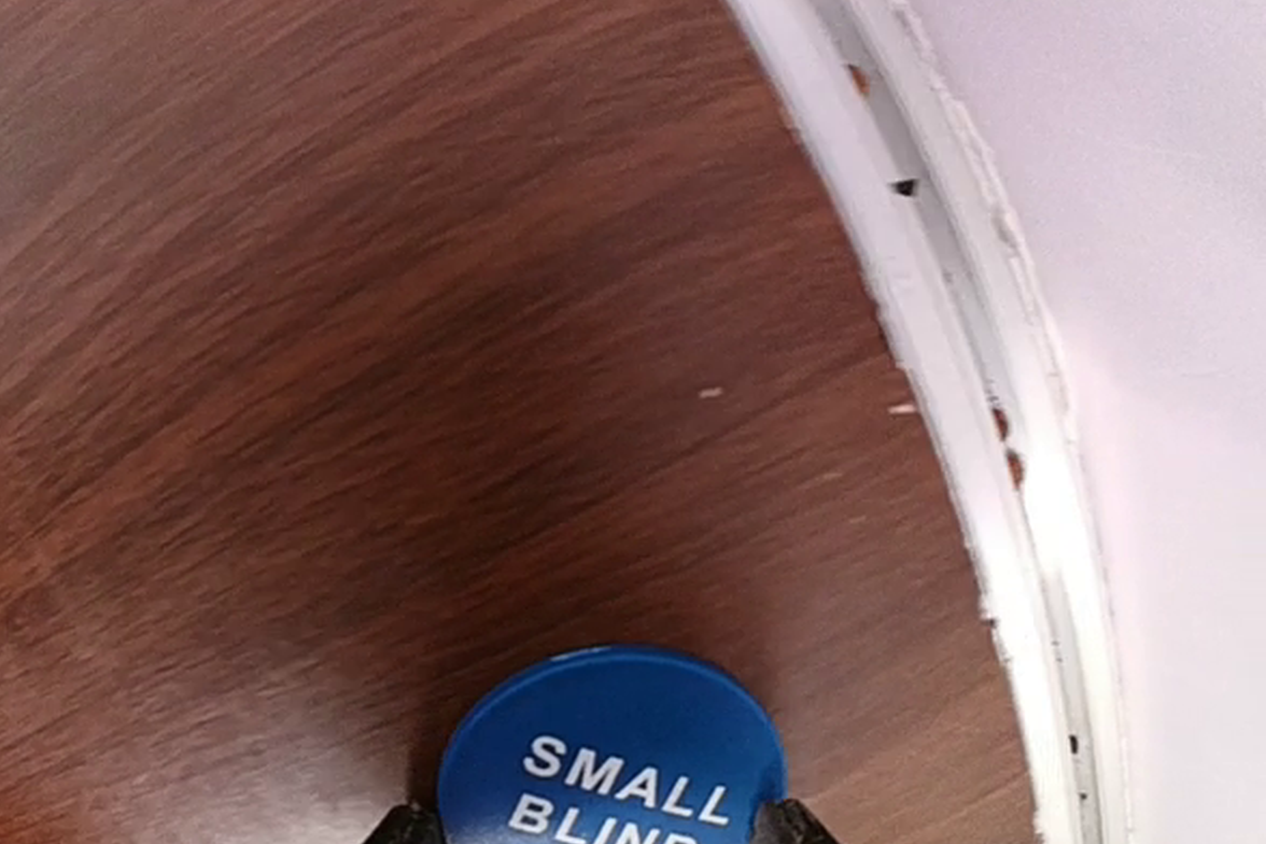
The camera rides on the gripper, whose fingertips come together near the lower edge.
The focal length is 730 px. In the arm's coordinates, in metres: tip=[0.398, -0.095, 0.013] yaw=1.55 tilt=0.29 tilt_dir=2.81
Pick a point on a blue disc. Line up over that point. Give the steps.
Blue disc: at (608, 778)
Spot straight below the gripper: (598, 841)
Gap right in the picture ≈ 0.001 m
Gap up in the picture ≈ 0.012 m
Picture right, in the arm's axes = (cos(yaw), sin(yaw)) = (cos(1.55), sin(1.55)) = (0.021, 1.000)
Picture up, in the arm's axes = (-sin(yaw), cos(yaw)) = (-1.000, 0.021)
Move = gap right · picture right + gap up · picture up = 0.001 · (0.021, 1.000) + 0.012 · (-1.000, 0.021) = (-0.012, 0.001) m
Target = tip + move = (0.398, -0.095) + (-0.012, 0.001) = (0.386, -0.094) m
Length of the move = √((-0.012)² + 0.001²) = 0.012 m
Lined up before moving (within 0.02 m)? 0.012 < 0.02, so yes
